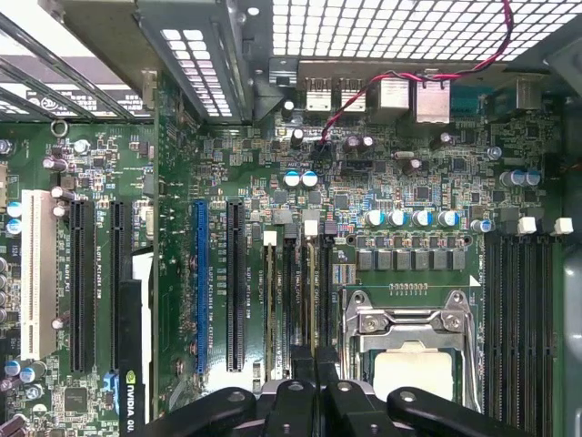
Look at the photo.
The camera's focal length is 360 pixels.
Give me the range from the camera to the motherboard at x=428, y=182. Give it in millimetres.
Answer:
It's 202 millimetres away.
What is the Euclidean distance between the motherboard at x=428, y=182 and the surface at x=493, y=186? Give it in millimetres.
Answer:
The distance is about 37 millimetres.
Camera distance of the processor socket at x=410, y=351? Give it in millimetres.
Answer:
That's 194 millimetres.
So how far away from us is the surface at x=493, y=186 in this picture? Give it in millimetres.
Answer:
Maybe 203 millimetres.
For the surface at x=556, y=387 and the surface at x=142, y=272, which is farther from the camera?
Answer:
My answer is the surface at x=556, y=387.
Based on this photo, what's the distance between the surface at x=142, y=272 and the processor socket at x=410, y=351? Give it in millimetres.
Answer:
I'd say 145 millimetres.
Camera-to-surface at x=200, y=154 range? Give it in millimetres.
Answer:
Its depth is about 197 millimetres.
